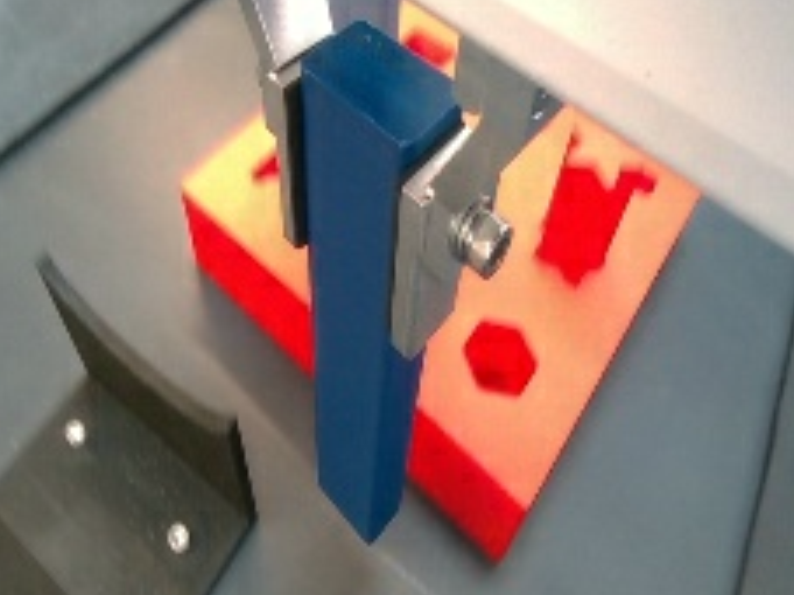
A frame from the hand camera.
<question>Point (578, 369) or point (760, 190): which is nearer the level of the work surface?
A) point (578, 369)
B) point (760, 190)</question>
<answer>A)</answer>
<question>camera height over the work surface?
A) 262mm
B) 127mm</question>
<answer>A)</answer>
